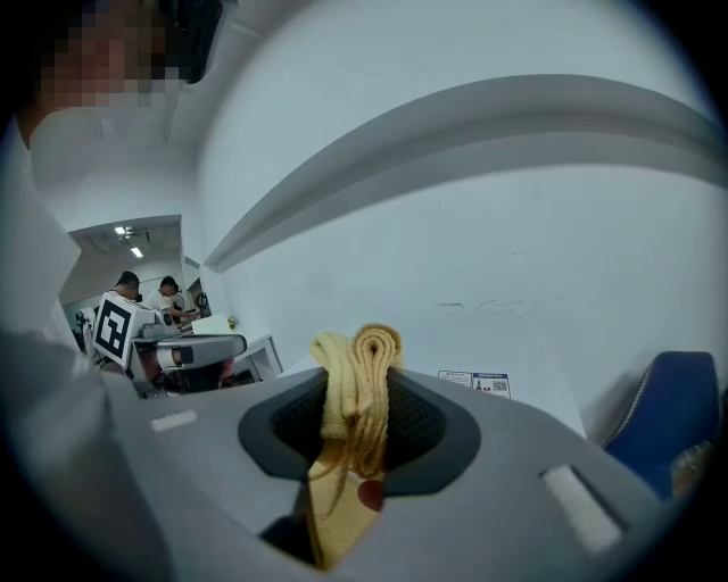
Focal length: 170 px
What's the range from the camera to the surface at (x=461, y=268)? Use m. 0.436 meters
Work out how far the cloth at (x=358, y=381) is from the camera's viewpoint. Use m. 0.082 meters
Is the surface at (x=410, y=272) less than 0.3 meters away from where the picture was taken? no
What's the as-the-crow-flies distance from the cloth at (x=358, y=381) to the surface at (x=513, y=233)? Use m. 0.497 meters
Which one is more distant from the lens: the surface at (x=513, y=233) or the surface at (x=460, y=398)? the surface at (x=513, y=233)
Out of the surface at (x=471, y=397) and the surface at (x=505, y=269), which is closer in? the surface at (x=471, y=397)
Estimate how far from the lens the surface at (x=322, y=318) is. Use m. 0.792 meters
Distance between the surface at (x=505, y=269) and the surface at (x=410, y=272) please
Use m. 0.270 meters
